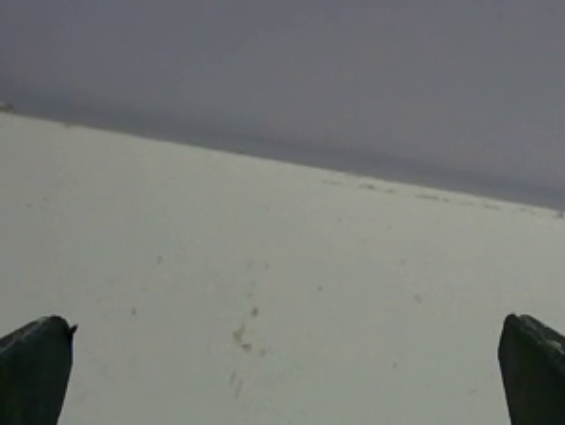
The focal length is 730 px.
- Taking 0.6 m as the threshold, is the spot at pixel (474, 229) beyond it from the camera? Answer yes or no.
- yes
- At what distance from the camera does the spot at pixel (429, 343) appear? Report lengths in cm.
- ~67.8 cm
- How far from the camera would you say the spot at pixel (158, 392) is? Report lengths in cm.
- ~60.3 cm
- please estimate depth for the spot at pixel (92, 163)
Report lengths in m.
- ~0.763 m
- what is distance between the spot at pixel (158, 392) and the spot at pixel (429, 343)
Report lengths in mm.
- ~251 mm
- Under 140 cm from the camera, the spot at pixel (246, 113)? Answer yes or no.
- yes
